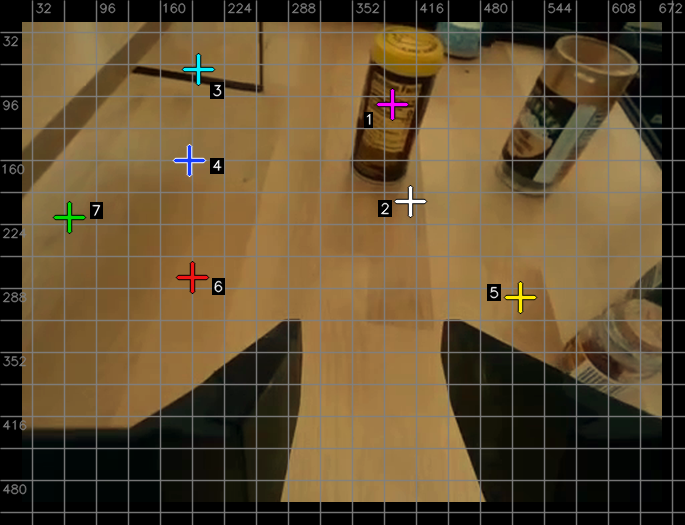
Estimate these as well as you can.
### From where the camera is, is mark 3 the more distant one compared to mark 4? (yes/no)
yes

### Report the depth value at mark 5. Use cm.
30.7

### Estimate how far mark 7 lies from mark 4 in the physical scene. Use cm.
10.0

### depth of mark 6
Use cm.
28.1

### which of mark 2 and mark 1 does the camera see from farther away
mark 2

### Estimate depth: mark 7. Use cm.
29.9

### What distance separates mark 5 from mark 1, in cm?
16.4

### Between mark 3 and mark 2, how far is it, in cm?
26.7

